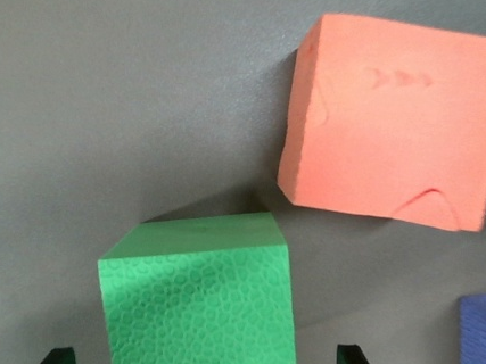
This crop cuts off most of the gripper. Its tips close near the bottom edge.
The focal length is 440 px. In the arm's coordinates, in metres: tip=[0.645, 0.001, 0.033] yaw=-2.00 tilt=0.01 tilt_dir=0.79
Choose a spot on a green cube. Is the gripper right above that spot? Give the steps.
Green cube: at (202, 334)
Where the gripper would land: (207, 354)
Gap right in the image ≈ 0.001 m
Gap up in the image ≈ 0.018 m
Image right, in the arm's axes = (cos(yaw), sin(yaw)) = (cos(-2.00), sin(-2.00)) = (-0.416, -0.909)
Image up, in the arm's axes = (-sin(yaw), cos(yaw)) = (0.909, -0.416)
Move = gap right × image right + gap up × image up = 0.001 × (-0.416, -0.909) + 0.018 × (0.909, -0.416) = (0.016, -0.008) m
Target = tip + move = (0.645, 0.001) + (0.016, -0.008) = (0.661, -0.007) m
Length of the move = √(0.016² + (-0.008)²) = 0.018 m
Lined up (within 0.02 m)? 0.018 < 0.02, so yes
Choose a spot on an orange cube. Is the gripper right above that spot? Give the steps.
Orange cube: at (395, 124)
Where the gripper would land: (207, 354)
Gap right in the image ≈ 0.061 m
Gap up in the image ≈ 0.083 m
Image right, in the arm's axes = (cos(yaw), sin(yaw)) = (cos(-2.00), sin(-2.00)) = (-0.416, -0.909)
Image up, in the arm's axes = (-sin(yaw), cos(yaw)) = (0.909, -0.416)
Move = gap right × image right + gap up × image up = 0.061 × (-0.416, -0.909) + 0.083 × (0.909, -0.416) = (0.050, -0.090) m
Target = tip + move = (0.645, 0.001) + (0.050, -0.090) = (0.695, -0.089) m
Length of the move = √(0.050² + (-0.090)²) = 0.103 m
Lined up (within 0.02 m)? 0.103 ≥ 0.02, so no
